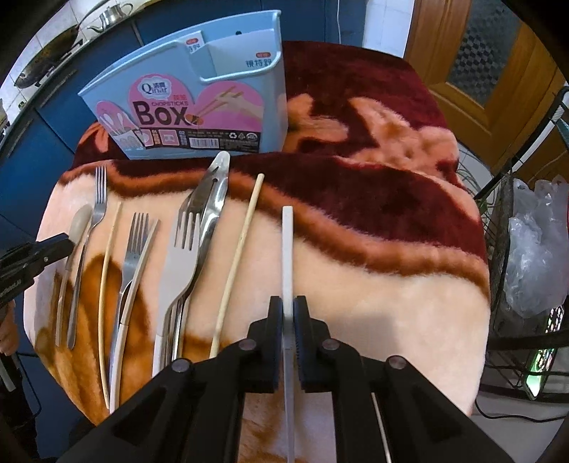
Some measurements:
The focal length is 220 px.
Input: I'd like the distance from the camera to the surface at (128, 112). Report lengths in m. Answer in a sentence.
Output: The surface at (128, 112) sits 0.122 metres from the camera.
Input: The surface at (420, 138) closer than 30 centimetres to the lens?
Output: Yes.
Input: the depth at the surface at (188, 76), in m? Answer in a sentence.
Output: Seen from the camera, the surface at (188, 76) lies at a depth of 0.098 metres.
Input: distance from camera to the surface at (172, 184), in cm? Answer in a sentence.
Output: In camera coordinates, the surface at (172, 184) has a depth of 16.3 centimetres.
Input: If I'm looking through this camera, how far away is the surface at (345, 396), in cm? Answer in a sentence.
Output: The distance from the camera to the surface at (345, 396) is 5.0 centimetres.
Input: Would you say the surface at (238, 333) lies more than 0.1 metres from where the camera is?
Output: Yes.
